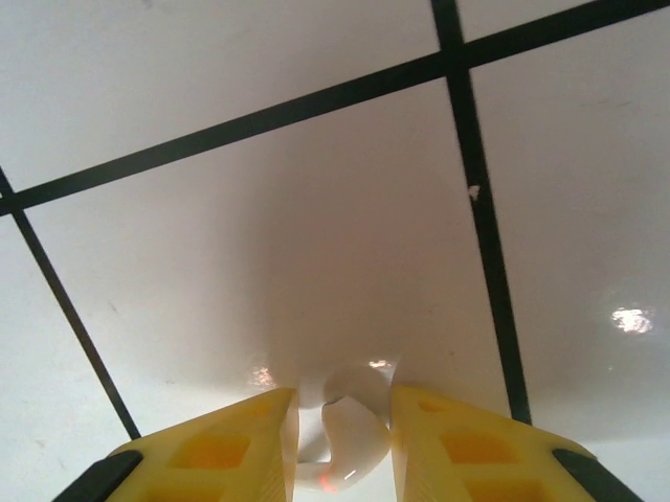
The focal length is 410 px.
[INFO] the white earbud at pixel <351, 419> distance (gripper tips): 0.3 centimetres.
